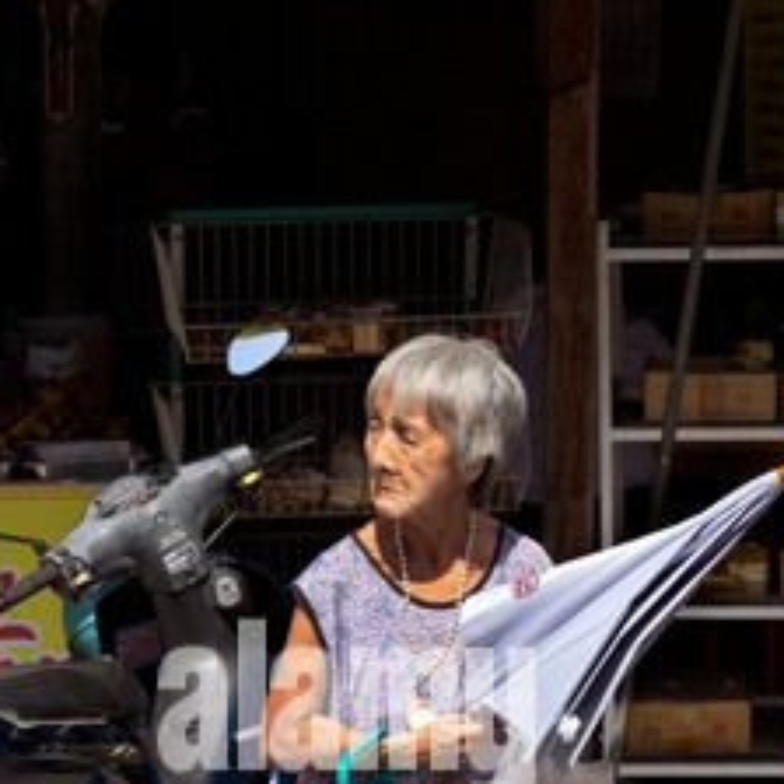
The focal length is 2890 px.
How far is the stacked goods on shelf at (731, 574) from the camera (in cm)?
839.8
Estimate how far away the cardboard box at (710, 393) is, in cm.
825.0
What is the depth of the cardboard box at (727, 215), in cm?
823.4
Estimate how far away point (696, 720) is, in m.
8.352
